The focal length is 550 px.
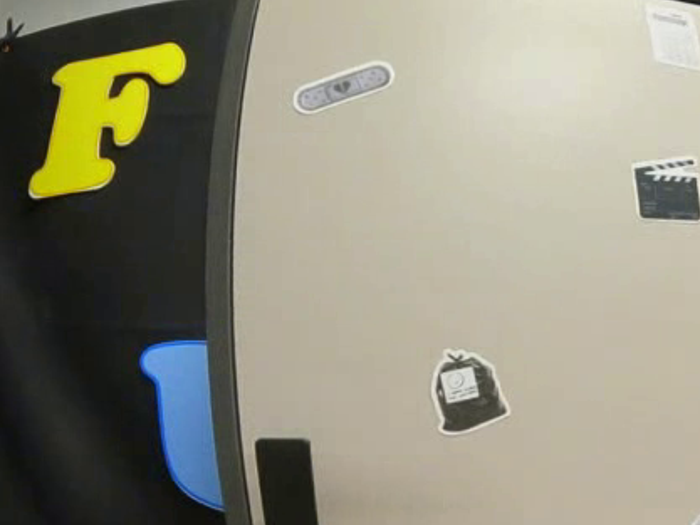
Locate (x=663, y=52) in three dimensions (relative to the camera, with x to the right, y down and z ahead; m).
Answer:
(0.210, -0.186, 0.324)

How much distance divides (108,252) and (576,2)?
73.2 centimetres

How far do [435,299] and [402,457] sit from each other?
110 millimetres

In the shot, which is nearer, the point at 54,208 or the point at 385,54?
the point at 385,54

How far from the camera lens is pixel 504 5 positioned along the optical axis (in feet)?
1.115

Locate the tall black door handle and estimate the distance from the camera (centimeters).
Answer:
(287, 507), 30.8 centimeters

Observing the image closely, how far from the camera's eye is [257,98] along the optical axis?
35.2cm

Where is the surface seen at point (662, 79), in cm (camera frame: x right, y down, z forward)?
(20.5, -15.8, 32.2)

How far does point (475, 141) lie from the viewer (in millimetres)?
330

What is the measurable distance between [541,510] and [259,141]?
1.059 ft

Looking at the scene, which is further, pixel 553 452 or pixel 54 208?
pixel 54 208

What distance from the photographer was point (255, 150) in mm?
347

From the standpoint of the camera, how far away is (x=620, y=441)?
0.293 meters

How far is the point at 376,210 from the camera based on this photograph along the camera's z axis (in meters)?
0.331

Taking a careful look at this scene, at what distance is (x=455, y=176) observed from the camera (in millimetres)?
329

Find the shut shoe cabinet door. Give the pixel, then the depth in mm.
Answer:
(527, 284), 314 mm

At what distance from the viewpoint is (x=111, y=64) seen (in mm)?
877

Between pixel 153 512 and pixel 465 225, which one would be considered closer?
pixel 465 225

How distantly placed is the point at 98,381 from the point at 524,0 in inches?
30.39
